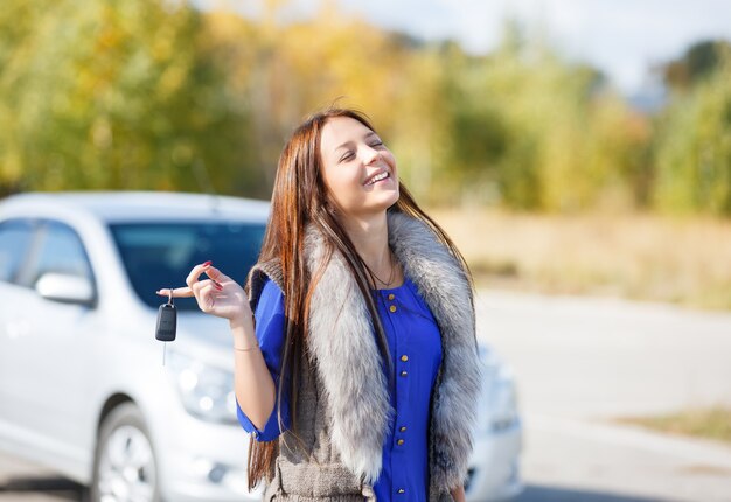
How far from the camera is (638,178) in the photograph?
50.0 metres

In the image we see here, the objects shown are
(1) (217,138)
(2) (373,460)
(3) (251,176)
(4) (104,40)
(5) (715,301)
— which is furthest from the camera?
(3) (251,176)

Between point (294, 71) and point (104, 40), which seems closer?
point (104, 40)

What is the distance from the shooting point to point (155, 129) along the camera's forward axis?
25.7 m

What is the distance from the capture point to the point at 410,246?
3.30 m

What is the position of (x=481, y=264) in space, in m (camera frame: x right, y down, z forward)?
(2.49, 0.29, 28.31)

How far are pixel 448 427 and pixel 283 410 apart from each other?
0.41 meters

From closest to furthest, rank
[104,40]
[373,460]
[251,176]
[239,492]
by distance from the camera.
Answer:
1. [373,460]
2. [239,492]
3. [104,40]
4. [251,176]

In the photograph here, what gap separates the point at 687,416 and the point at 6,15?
3158cm

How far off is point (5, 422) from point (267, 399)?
448cm

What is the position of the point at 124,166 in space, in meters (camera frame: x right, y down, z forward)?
(-4.72, -1.66, 25.89)

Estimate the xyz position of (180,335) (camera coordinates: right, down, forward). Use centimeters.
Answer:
(-85, 39, 606)

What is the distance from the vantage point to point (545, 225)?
30.0 m

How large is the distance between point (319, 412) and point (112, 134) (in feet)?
76.7

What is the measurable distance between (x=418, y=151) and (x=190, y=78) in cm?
2569

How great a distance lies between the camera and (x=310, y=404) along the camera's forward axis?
302 centimetres

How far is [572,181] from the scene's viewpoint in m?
44.3

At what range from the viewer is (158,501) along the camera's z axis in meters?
5.78

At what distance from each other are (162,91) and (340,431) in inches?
907

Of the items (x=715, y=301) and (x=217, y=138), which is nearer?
(x=715, y=301)

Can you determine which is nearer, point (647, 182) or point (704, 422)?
point (704, 422)

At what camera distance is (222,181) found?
103ft

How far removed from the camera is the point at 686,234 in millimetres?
25203
